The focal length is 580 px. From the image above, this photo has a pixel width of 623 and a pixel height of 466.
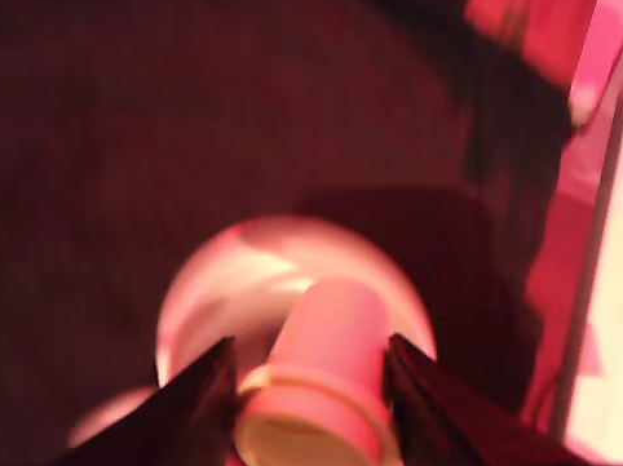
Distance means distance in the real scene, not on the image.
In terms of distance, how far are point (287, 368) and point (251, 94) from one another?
0.783 ft

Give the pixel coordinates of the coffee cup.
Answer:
(295, 300)

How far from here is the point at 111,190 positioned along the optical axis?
0.278m

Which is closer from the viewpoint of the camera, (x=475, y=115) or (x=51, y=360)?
(x=51, y=360)

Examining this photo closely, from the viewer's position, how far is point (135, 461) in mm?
78

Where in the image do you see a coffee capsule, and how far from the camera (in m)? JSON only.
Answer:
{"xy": [321, 390], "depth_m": 0.105}

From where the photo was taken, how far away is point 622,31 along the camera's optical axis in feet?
3.039

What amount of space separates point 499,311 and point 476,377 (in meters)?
0.037

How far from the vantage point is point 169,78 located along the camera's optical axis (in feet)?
1.040

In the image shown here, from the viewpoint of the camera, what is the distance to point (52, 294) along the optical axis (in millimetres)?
245

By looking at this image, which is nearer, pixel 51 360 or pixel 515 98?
pixel 51 360

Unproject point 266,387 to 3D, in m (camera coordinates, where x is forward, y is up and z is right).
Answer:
(0.108, -0.029, -0.008)

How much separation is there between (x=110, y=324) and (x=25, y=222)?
65mm

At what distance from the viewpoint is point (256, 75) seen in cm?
32.7

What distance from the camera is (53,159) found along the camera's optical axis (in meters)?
0.281

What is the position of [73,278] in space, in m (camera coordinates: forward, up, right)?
(0.251, -0.020, -0.104)

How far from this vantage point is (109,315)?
9.67 inches

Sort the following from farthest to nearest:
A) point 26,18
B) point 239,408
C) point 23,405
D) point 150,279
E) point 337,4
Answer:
1. point 337,4
2. point 26,18
3. point 150,279
4. point 23,405
5. point 239,408
